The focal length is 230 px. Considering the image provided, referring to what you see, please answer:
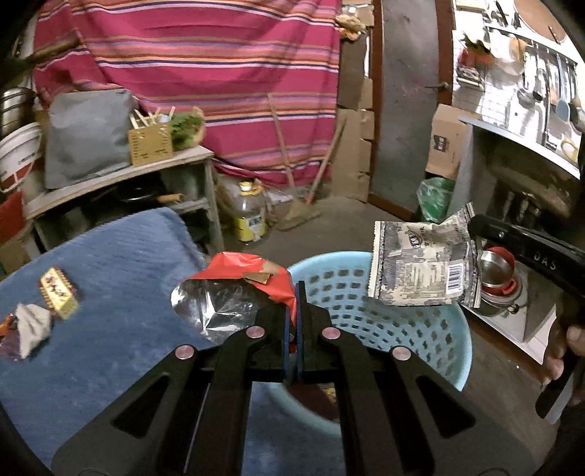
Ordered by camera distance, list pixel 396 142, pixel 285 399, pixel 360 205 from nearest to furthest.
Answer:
pixel 285 399 → pixel 396 142 → pixel 360 205

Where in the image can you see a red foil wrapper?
(238,289)

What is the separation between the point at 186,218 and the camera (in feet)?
3.12

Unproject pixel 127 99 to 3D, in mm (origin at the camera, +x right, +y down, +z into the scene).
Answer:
(-567, -458, 515)

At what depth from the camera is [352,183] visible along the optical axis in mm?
1669

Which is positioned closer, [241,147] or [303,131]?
[241,147]

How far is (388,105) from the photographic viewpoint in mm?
1234

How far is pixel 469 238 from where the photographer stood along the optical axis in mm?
160

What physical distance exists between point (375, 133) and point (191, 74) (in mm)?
1220

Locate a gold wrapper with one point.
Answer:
[59,293]

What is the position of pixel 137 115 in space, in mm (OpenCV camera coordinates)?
(-578, -440, 611)

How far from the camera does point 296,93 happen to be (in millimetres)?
1211

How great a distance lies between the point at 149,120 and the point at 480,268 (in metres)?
0.90

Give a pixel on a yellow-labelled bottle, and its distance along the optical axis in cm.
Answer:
(251, 212), 110.9 cm

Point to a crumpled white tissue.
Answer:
[33, 327]

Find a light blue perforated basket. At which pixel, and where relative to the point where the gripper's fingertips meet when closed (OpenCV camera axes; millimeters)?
(431, 329), offset (195, 100, 120)

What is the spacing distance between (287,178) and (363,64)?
101.6cm

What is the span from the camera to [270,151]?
128.5 centimetres

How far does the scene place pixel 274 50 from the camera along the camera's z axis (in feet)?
3.18

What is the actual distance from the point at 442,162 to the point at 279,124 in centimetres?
99.1

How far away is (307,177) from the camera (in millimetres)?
1517

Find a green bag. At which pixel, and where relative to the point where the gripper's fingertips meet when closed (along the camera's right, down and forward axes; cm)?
(434,197), offset (61.2, -18.6, 69.5)

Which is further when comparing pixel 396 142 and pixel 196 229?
pixel 396 142
